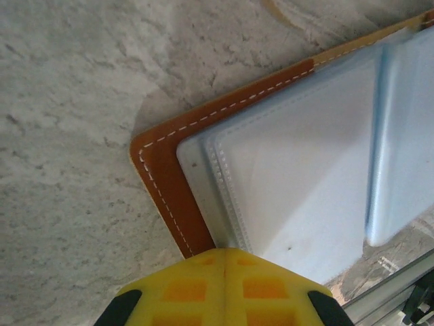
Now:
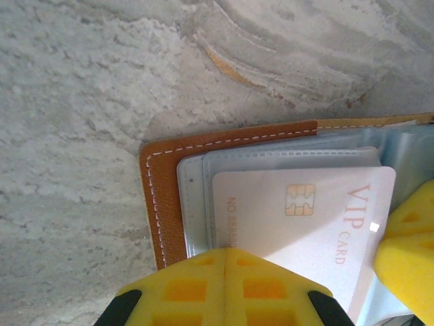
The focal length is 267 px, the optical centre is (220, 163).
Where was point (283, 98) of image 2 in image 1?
[318, 45]
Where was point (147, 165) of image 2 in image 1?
moved
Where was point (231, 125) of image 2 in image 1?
[266, 70]
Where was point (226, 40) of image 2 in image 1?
out of view
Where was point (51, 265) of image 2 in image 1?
[68, 218]
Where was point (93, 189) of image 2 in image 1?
[119, 129]
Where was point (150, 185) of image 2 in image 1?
moved
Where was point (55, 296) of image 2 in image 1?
[71, 255]
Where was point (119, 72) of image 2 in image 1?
out of view
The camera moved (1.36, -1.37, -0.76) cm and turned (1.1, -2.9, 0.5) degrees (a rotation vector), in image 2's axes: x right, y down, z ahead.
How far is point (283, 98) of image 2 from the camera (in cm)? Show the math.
Match in image 1: (318, 45)
Lens distortion: small
Corrected for the turn = (318, 45) rotated by (-1.1, 2.9, -0.5) degrees = (332, 48)
Parallax in y = 48 - 98 = -50 px
Pixels from centre = 48 - 163 = -115 px
Depth = (focal length * move down - pixels from centre * move ahead) / parallax = (267 * (-1.37) - (-115) * (-0.76)) / (-50) = (-365.79 - 87.4) / (-50) = -453.19 / (-50) = 9.1 cm
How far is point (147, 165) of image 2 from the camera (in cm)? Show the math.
Match in image 1: it moved, so can't triangulate
Depth by eye: about 7.5 cm
